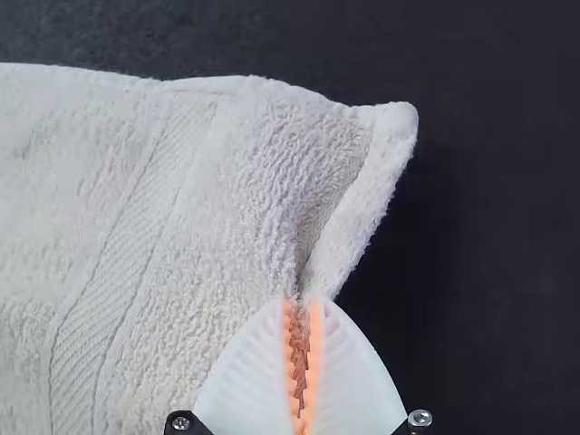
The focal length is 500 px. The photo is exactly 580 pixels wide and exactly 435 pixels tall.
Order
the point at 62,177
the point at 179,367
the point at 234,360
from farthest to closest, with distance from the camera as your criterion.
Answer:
1. the point at 62,177
2. the point at 179,367
3. the point at 234,360

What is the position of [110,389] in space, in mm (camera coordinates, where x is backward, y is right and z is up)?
(-146, -61, -53)

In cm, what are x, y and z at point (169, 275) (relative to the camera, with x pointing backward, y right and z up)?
(-15.9, -4.1, -1.6)

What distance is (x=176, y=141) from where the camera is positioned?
178 millimetres

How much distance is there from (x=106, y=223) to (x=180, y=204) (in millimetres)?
29

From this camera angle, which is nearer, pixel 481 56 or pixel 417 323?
pixel 417 323

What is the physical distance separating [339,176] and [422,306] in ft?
0.168

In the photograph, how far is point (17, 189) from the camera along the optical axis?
0.173m

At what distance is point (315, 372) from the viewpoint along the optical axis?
0.120 m

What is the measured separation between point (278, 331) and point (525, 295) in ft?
0.278

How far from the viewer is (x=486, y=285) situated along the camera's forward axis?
0.155 metres

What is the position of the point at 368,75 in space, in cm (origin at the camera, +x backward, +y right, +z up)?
(-18.6, 2.8, 6.0)

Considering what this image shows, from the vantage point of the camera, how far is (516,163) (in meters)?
0.170

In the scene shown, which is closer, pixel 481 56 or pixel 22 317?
pixel 22 317

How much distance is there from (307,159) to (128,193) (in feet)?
0.214

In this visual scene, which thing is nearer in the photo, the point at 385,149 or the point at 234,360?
the point at 234,360

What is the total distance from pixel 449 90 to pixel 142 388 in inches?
6.17

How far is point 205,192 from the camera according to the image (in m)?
0.168

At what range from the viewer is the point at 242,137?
17.4 cm

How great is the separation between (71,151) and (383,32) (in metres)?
0.138

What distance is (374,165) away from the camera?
16.3cm

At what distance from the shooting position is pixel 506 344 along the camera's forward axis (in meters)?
0.147

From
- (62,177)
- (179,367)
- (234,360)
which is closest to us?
(234,360)
